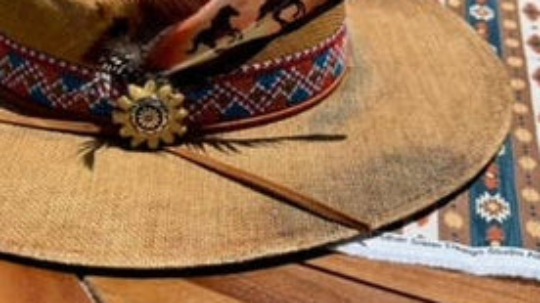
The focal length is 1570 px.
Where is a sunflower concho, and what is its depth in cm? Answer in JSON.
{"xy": [151, 114], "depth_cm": 78.5}
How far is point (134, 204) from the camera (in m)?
0.760
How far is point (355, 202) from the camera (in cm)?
76.5
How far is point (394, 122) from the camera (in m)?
0.828
